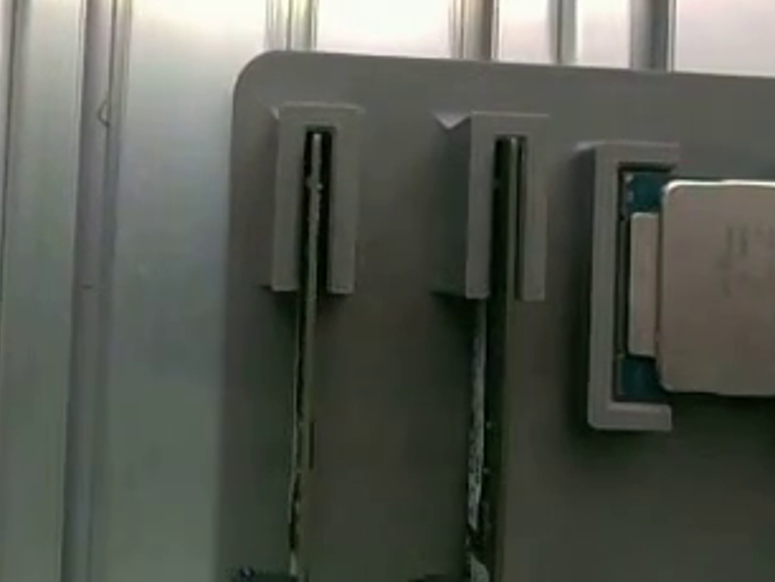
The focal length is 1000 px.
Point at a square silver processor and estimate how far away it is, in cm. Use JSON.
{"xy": [748, 277], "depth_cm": 19.9}
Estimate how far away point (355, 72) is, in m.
0.21
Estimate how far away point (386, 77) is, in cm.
21.1
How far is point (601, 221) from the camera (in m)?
0.20
